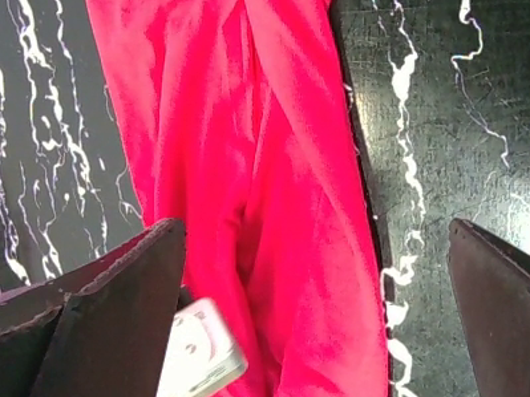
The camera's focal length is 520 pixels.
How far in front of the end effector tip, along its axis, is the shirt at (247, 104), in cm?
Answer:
roughly 17.5 centimeters
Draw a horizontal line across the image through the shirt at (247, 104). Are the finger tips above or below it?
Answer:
below
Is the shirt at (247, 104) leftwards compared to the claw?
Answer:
yes
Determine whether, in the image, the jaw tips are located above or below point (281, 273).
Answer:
above
